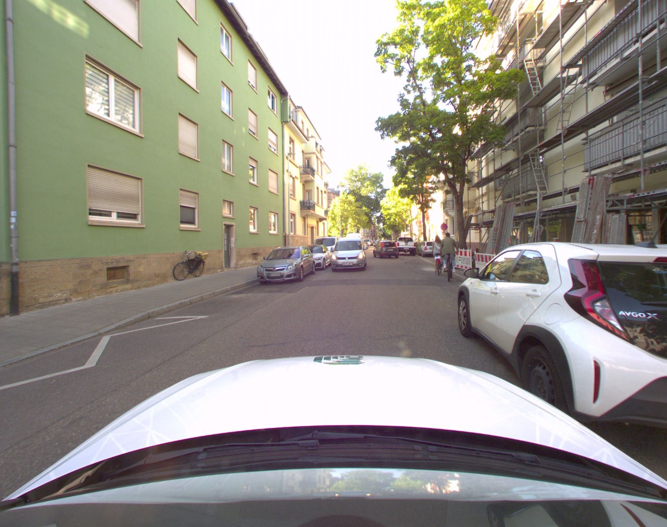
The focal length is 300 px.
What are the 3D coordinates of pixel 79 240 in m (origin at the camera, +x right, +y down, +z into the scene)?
(-6.66, -0.60, 7.94)

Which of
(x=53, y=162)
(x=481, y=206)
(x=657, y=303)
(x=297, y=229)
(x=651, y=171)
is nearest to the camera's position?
(x=657, y=303)

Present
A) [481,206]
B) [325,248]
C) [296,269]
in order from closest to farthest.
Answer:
[296,269] < [325,248] < [481,206]

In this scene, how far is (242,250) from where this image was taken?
56.1ft

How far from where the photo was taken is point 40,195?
275 inches

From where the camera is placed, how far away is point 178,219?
1171cm

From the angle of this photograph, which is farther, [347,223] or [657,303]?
[347,223]

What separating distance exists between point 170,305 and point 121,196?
13.6 ft

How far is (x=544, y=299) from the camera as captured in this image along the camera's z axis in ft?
8.41

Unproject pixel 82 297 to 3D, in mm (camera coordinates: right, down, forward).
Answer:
(-6602, 857, 8084)

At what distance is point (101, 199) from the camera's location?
8601 millimetres

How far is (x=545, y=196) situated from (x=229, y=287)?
41.0 feet

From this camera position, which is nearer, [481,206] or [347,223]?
[481,206]

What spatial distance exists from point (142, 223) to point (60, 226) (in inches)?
104

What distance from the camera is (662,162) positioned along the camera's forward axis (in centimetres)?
647

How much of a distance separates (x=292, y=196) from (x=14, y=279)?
21.8m

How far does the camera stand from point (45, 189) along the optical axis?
7.06m

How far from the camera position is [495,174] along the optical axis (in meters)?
16.9

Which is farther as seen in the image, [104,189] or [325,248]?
[325,248]

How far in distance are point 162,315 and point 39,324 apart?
213cm

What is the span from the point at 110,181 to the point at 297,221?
19397mm

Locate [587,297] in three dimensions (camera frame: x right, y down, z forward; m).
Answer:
(1.88, 0.24, 2.27)

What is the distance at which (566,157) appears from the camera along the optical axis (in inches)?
385
